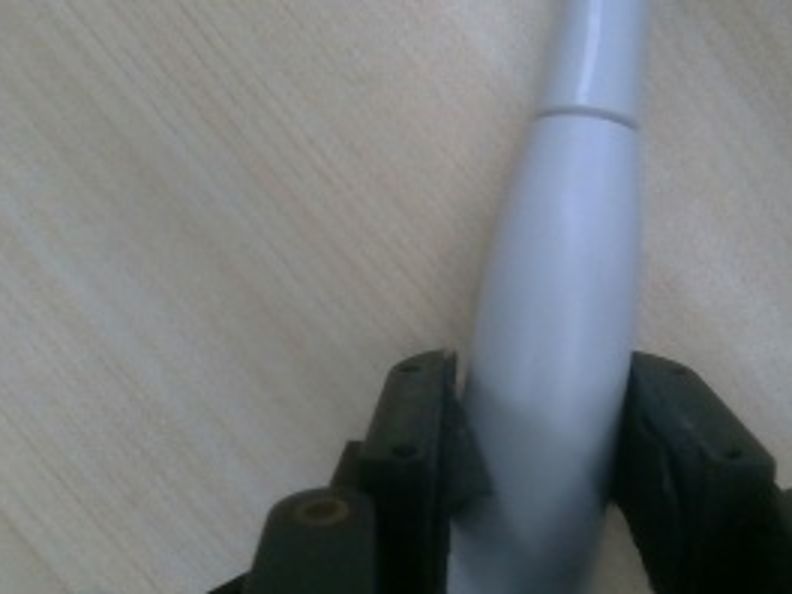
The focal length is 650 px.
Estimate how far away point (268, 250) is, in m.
0.12
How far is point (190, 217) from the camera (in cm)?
11.6
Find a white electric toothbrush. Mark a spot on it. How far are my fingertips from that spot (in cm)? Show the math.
Where the fingertips would meet: pixel (527, 397), depth ≈ 11.2 cm
White electric toothbrush: pixel (559, 286), depth ≈ 8.3 cm
Forward = object depth − fingertip depth = 8.3 − 11.2 = -2.9 cm
Right of the fingertips ≈ 0.2 cm
Down from the fingertips ≈ -1.6 cm
Total distance = √(forward² + right² + down²) = √((-2.9)² + 0.2² + (-1.6)²) = 3.3 cm
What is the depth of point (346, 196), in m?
0.12
